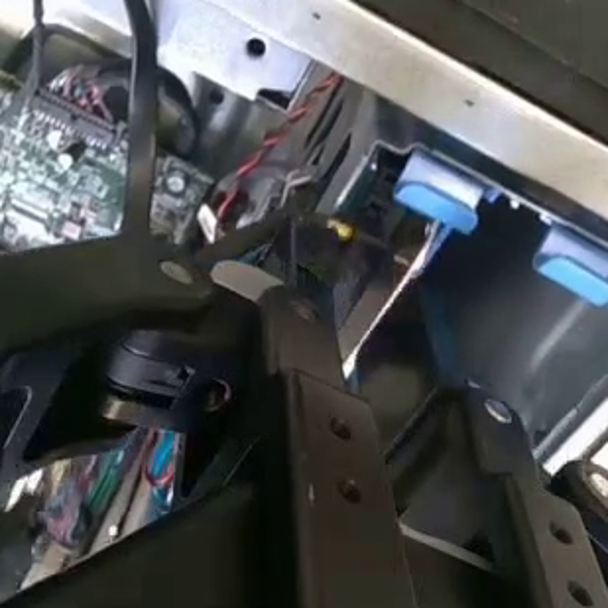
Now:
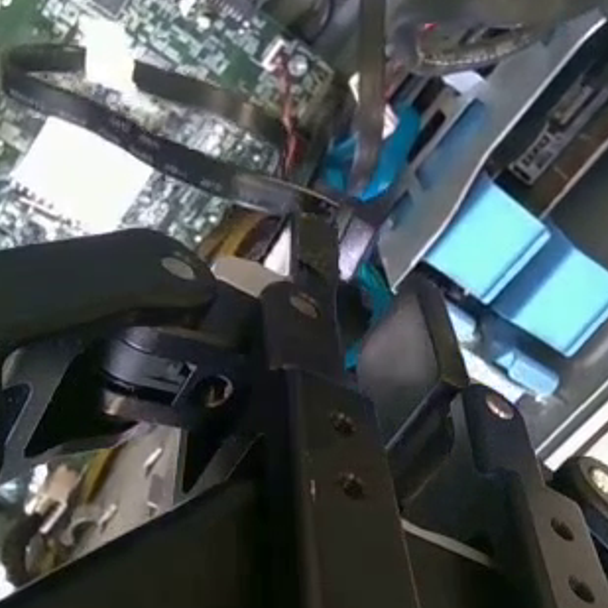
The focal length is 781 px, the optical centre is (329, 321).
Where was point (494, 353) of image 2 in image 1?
hidden
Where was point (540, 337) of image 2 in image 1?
hidden
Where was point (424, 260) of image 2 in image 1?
hidden
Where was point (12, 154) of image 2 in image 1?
out of view
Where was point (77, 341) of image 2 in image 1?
on the gripper
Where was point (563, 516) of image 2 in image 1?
on the gripper
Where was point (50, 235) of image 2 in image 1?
out of view
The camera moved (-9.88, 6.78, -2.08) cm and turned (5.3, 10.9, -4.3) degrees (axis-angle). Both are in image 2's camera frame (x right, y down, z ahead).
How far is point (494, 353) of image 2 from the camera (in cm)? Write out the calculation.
Same point in image 1: hidden, so can't triangulate
Depth by eye ≈ 22.1 cm
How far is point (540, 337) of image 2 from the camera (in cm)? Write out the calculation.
Same point in image 1: hidden, so can't triangulate
Depth by eye ≈ 21.8 cm
